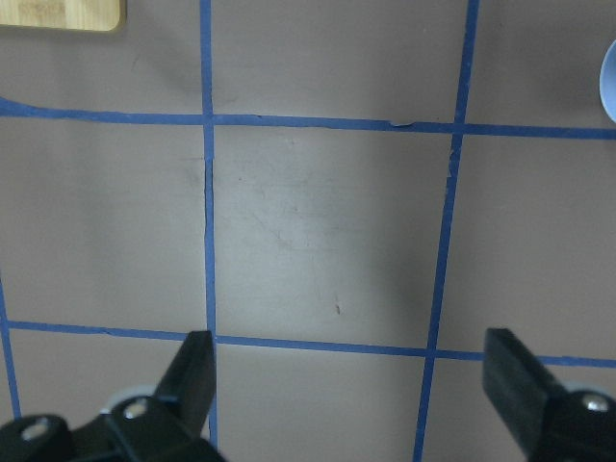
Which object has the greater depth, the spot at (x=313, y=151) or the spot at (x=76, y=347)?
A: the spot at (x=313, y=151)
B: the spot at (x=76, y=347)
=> B
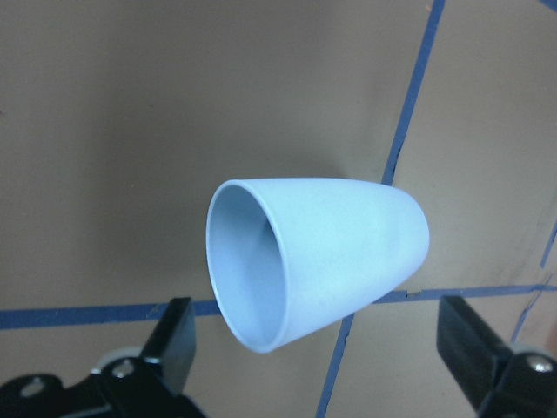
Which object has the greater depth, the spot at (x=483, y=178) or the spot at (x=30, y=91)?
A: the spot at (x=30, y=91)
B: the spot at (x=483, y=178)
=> B
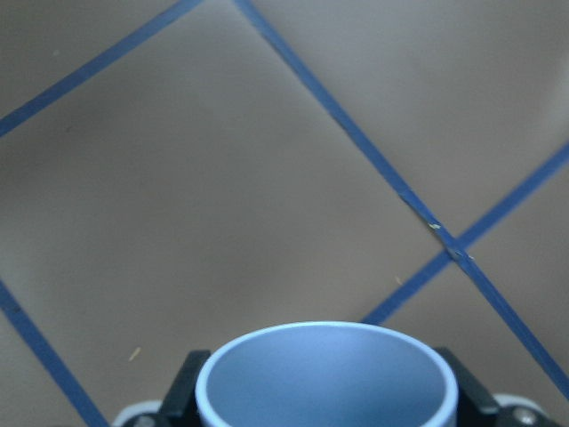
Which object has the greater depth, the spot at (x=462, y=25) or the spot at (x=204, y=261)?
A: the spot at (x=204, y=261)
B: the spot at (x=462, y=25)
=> B
